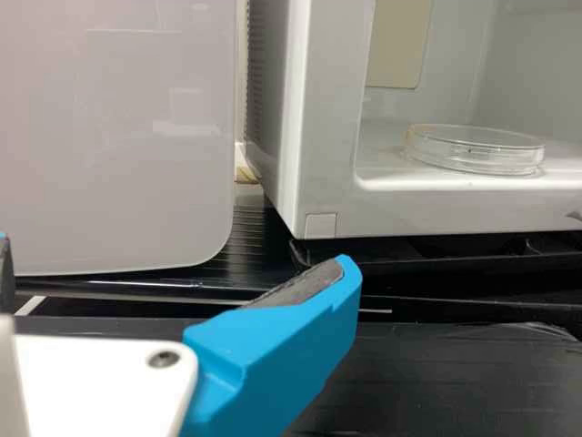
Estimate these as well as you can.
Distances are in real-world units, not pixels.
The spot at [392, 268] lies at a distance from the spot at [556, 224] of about 125mm.
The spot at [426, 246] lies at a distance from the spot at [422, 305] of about 62mm.
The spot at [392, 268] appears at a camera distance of 253mm.
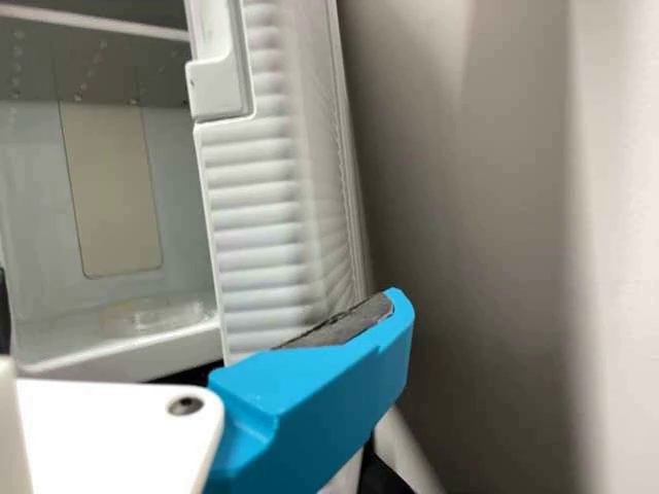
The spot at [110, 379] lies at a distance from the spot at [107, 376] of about 4mm.
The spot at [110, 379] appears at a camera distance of 388mm.
